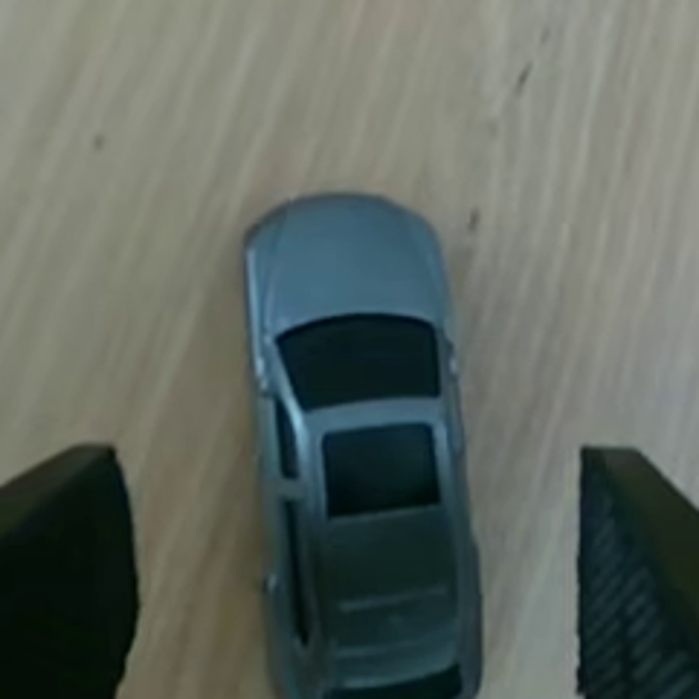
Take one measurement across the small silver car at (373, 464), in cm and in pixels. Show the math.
True size: about 2.4 cm
Edge pixels: (263, 471), (463, 459)
Apparent size = sqrt((463 - 263)^2 + (471 - 459)^2) = 200 px
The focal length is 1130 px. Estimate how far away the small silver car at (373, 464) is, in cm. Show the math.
Depth = focal length * true size / apparent size = 1130 * 2.4 / 200 = 13.6 cm
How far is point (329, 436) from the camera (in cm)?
13.1
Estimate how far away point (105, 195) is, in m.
0.151
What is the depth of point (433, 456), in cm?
13.5
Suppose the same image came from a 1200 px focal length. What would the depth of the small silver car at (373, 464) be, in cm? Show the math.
Depth = focal length * true size / apparent size = 1200 * 2.4 / 200 = 14.4 cm
